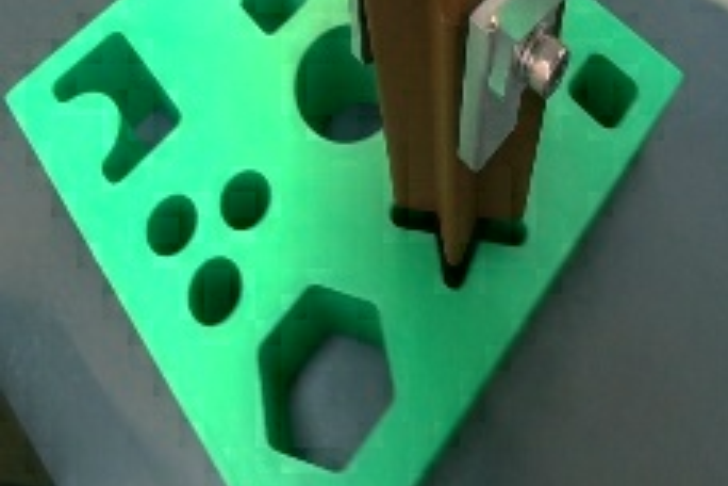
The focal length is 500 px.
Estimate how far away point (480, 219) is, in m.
0.205
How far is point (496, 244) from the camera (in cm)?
20.5
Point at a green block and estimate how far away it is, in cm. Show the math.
Pixel: (189, 129)
Opposite edges: (66, 45), (510, 342)
Size in pixels = sqrt((510 - 66)**2 + (342 - 45)**2) = 534 px
True size ~ 24.0 cm
Distance = focal length * true size / size in pixels = 500 * 24.0 / 534 = 22.5 cm
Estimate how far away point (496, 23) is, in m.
0.106
